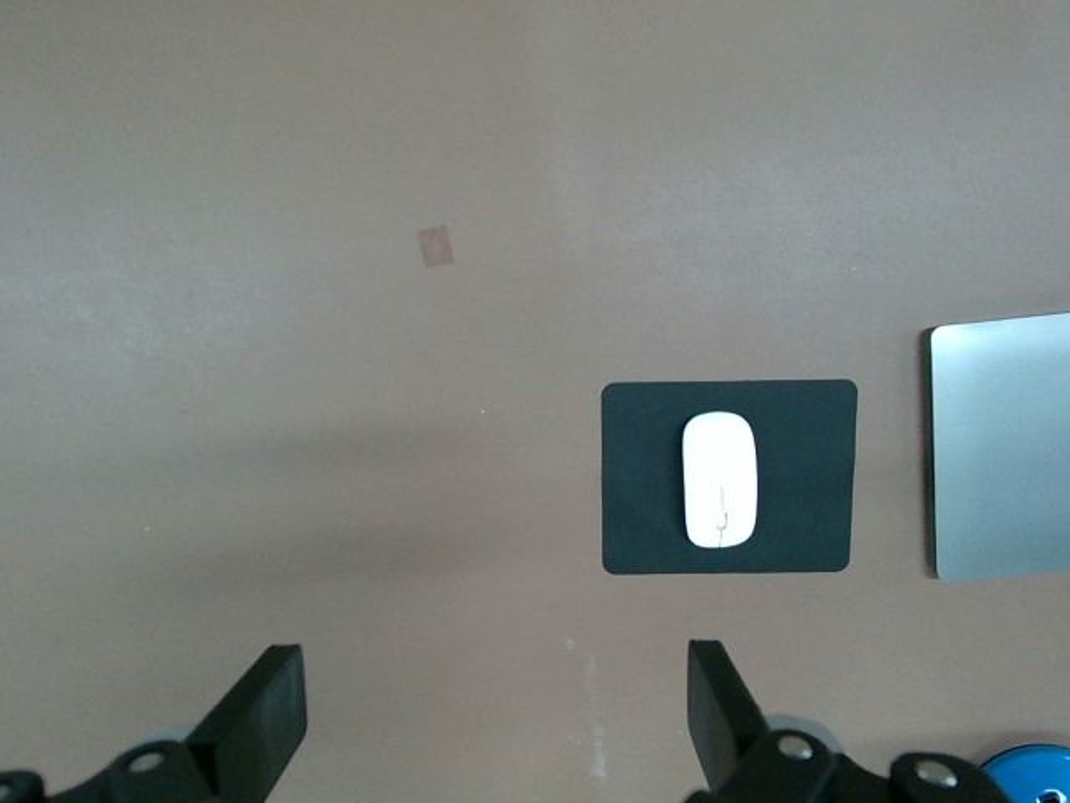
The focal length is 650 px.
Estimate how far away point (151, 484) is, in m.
0.550
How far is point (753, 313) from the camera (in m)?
0.517
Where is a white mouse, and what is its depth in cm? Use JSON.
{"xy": [719, 439], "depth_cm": 51.4}
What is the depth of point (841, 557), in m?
0.543
